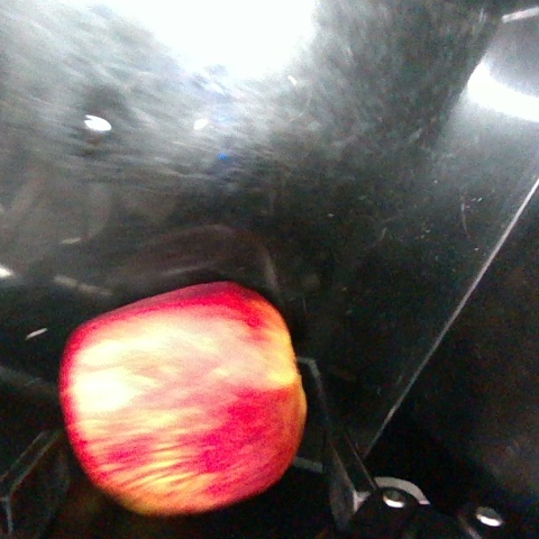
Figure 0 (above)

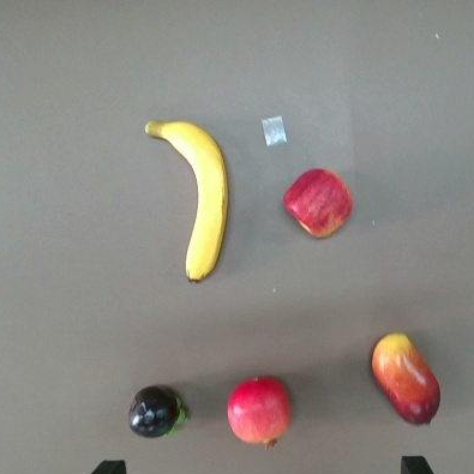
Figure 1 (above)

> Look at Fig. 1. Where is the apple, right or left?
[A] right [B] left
A
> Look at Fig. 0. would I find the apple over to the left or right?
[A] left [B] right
A
